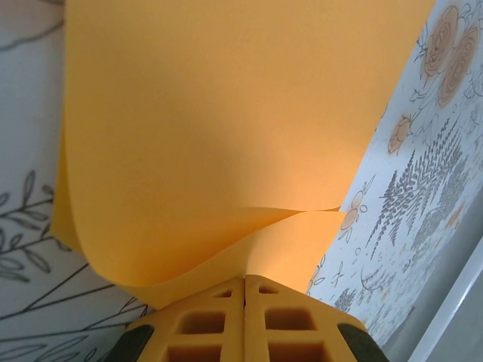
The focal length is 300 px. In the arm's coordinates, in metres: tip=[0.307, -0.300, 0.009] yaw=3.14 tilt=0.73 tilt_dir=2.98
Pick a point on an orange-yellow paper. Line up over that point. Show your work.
Orange-yellow paper: pixel (220, 116)
Spot straight below the gripper: (240, 288)
Offset right in the image ≈ -0.005 m
Offset up in the image ≈ 0.058 m
Image right, in the arm's axes = (cos(yaw), sin(yaw)) = (cos(3.14), sin(3.14)) = (-1.000, 0.002)
Image up, in the arm's axes = (-sin(yaw), cos(yaw)) = (-0.002, -1.000)
Move = offset right × image right + offset up × image up = -0.005 × (-1.000, 0.002) + 0.058 × (-0.002, -1.000) = (0.005, -0.058) m
Goal = tip + move = (0.307, -0.300) + (0.005, -0.058) = (0.312, -0.358) m
Length of the move = √(0.005² + (-0.058)²) = 0.058 m
Lined up to begin with (within 0.02 m)? 0.058 ≥ 0.02, so no
